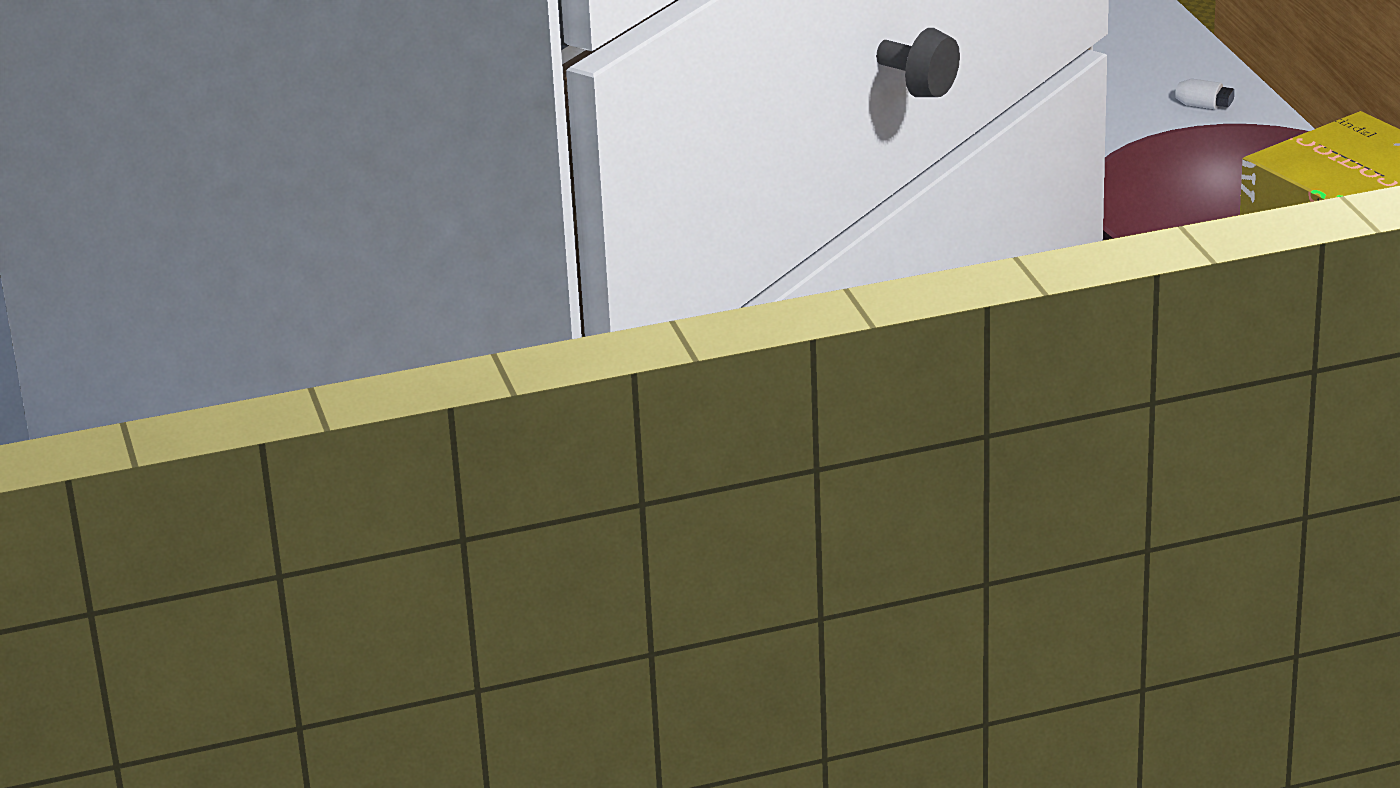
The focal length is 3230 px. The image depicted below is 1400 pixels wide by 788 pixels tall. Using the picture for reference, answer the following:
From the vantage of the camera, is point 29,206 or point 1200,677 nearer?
point 1200,677

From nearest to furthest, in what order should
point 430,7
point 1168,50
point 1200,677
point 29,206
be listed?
point 1200,677, point 430,7, point 29,206, point 1168,50

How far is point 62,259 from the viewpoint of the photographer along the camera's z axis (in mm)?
1320

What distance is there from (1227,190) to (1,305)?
597 millimetres

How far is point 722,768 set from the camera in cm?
79.8

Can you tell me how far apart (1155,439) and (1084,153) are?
2.184ft

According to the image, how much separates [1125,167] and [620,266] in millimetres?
468

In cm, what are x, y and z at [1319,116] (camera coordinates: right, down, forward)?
(42.7, -19.1, 223.0)

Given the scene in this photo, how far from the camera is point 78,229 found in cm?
130.5

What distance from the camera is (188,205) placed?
4.124 ft

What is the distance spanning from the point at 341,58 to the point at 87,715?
47.3 centimetres

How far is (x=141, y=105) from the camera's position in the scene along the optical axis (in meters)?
1.246

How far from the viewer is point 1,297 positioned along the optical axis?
1569 mm

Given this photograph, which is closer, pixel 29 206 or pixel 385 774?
pixel 385 774

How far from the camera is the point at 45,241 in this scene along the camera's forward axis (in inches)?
52.04

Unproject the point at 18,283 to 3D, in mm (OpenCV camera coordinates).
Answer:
(-284, -46, 1346)

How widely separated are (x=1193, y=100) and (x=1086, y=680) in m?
0.909

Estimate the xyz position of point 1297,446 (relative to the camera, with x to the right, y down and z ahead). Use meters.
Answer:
(0.148, 0.013, 0.802)

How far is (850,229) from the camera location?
130.0 centimetres

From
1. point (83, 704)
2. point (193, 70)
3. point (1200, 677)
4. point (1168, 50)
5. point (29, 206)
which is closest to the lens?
point (83, 704)

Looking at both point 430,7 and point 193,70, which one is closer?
point 430,7

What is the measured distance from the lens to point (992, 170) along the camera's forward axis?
1371mm

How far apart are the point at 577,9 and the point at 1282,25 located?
125.1 centimetres
